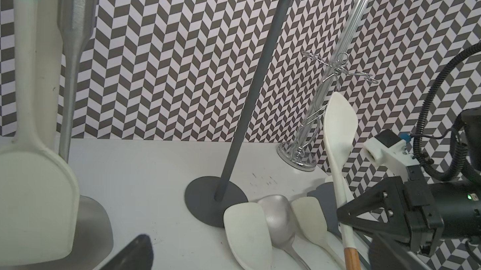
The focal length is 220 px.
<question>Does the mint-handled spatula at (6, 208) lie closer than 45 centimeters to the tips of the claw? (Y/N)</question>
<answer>Y</answer>
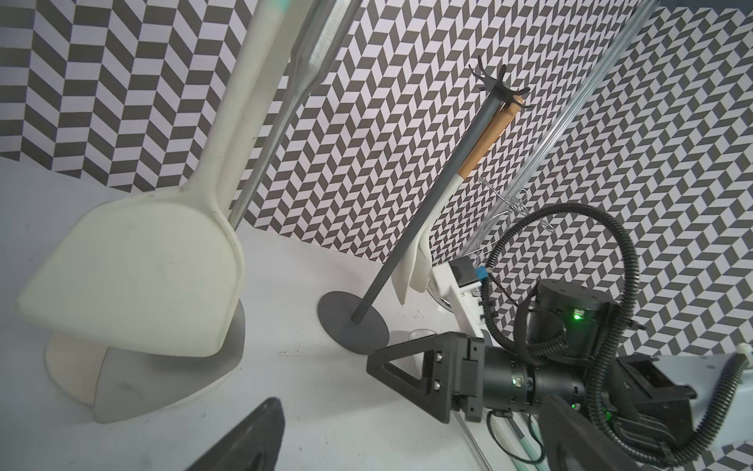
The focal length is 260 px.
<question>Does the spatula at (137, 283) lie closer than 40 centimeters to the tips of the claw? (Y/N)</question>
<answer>Y</answer>
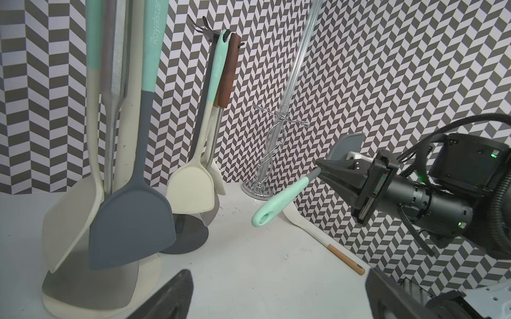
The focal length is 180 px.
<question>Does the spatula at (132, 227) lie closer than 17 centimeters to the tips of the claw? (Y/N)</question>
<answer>N</answer>
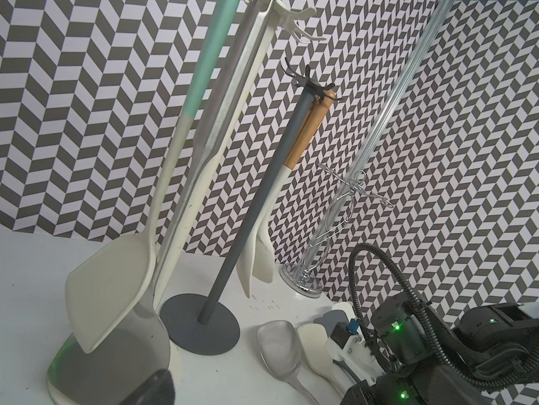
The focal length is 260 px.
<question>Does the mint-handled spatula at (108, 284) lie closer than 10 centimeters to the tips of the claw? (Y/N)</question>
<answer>N</answer>
